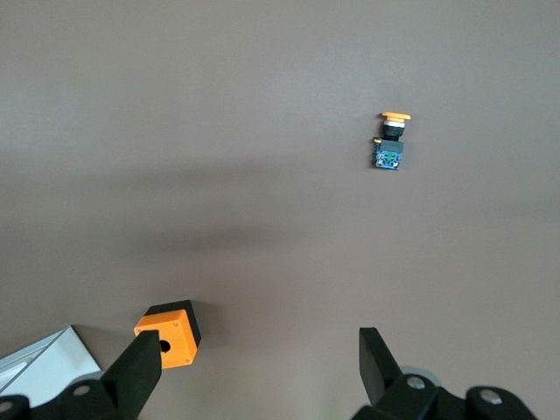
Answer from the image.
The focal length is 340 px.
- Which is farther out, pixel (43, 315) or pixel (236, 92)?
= pixel (43, 315)
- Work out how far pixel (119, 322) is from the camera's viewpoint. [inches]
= 22.5
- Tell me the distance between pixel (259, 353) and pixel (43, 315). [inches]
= 14.7
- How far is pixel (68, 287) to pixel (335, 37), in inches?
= 22.4
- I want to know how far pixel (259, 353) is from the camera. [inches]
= 23.0
